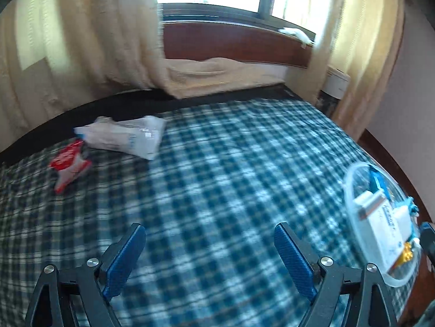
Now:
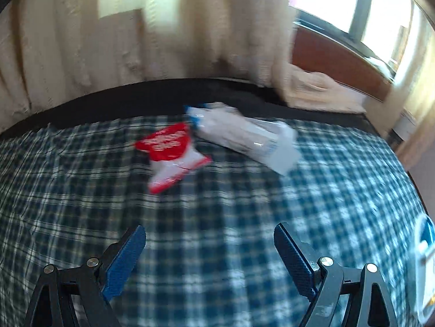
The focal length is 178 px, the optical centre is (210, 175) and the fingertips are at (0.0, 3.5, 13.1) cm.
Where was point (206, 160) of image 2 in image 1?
[88, 163]
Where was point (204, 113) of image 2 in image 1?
[85, 129]
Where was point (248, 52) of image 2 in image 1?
[118, 67]
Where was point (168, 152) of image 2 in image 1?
[65, 163]
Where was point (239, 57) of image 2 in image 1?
[117, 73]
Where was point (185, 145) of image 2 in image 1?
[74, 156]
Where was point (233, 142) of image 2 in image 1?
[107, 144]
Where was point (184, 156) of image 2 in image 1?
[73, 163]
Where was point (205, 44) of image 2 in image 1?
[91, 73]
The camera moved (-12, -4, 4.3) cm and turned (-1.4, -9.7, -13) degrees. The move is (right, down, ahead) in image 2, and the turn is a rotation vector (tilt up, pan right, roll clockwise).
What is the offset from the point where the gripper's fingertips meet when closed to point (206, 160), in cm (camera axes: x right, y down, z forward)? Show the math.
In image 1: (88, 163)
Lens distortion: too large to triangulate
Estimated depth ≈ 18.4 cm
Right of the camera = (x − centre x) × depth / focal length = (206 − 210) × 18.4 / 178 = -0.4 cm
Down from the camera = (y − centre y) × depth / focal length = (160 − 175) × 18.4 / 178 = -1.6 cm
From the fingertips = (right, down, depth) − fingertips = (-0.4, -1.6, 18.4) − (0.0, 3.5, 13.1) = (-0.4, -5.1, 5.3) cm
Between the fingers? no
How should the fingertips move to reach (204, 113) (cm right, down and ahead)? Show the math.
In image 1: (85, 129)
Lens distortion: too large to triangulate
Estimated depth ≈ 19.1 cm
Right of the camera ≈ -0.7 cm
Down from the camera ≈ -6.9 cm
From the fingertips = (right, down, depth) − fingertips = (-0.7, -6.9, 19.1) − (0.0, 3.5, 13.1) = (-0.7, -10.4, 6.0) cm
Between the fingers? no
